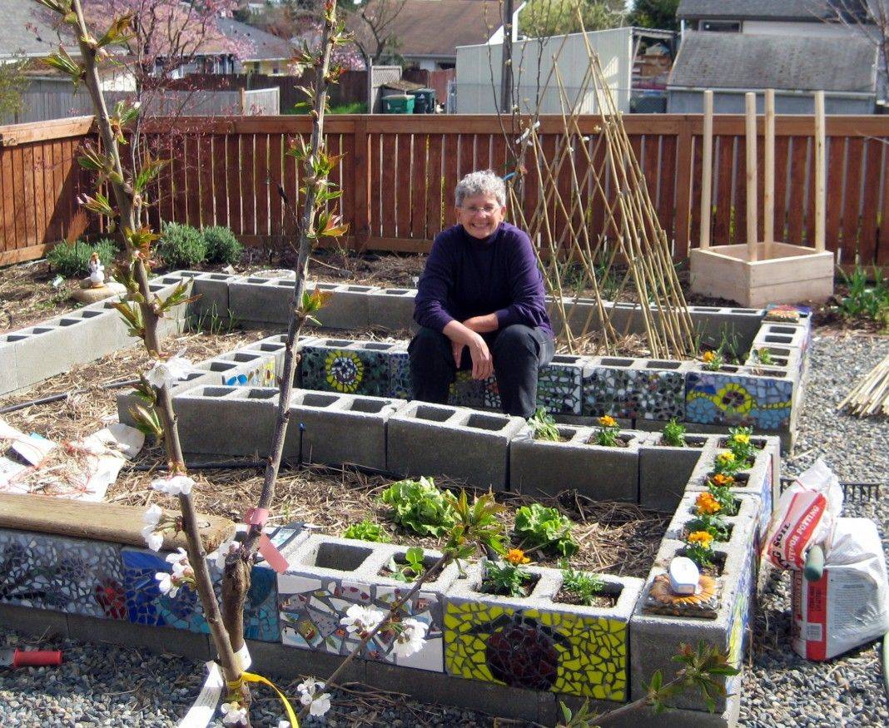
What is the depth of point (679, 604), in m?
2.668
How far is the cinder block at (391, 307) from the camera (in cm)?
633.2
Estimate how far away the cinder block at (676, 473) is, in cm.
393.4
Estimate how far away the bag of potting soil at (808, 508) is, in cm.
335.4
